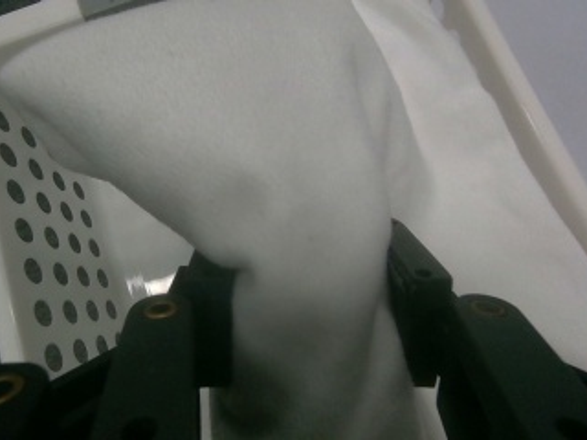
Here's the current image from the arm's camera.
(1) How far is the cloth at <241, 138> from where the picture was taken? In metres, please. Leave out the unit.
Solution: 0.076
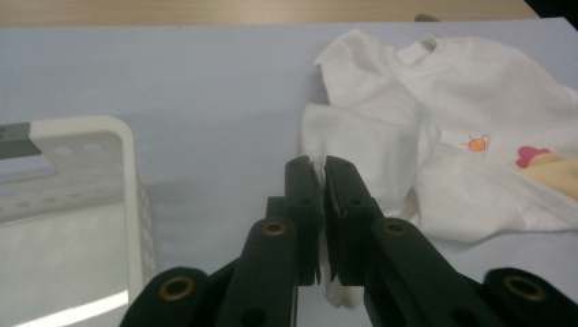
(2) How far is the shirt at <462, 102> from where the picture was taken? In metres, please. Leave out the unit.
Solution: 0.324
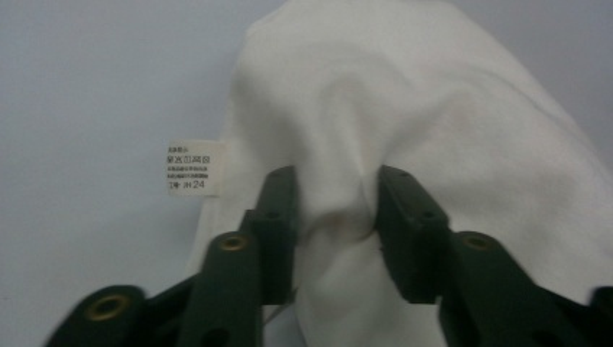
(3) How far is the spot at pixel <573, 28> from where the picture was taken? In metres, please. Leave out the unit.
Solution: 0.291
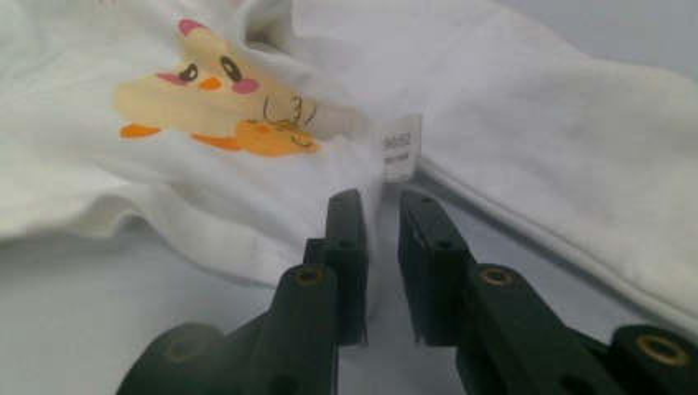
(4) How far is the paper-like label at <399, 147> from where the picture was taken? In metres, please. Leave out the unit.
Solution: 0.118
